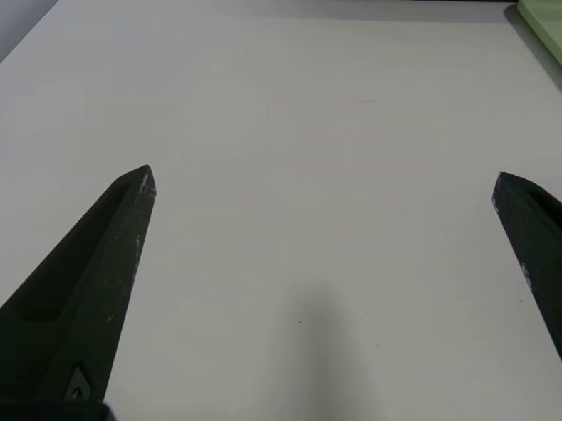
the spot at pixel (38, 109) distance from lens ... 30.6 centimetres
the spot at pixel (498, 35) to the spot at pixel (140, 67) dist ... 29.7 centimetres
depth to the spot at pixel (498, 35) ... 38.2 centimetres
